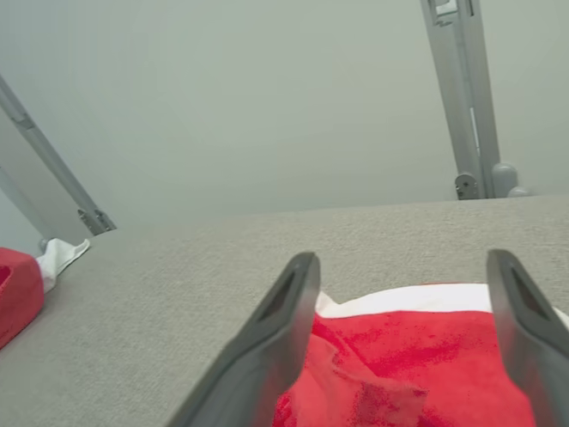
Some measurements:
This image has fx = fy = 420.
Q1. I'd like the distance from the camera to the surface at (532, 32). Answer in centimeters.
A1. It's 46.2 cm away.

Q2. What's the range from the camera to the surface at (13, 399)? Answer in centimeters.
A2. I'd estimate 38.9 cm.

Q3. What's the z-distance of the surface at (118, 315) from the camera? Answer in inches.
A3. Roughly 16.8 in.

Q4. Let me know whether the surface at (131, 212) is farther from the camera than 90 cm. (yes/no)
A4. yes

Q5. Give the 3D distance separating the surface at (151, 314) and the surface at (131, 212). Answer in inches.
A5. roughly 31.0 in

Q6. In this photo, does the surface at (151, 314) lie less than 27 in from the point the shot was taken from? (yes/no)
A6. yes

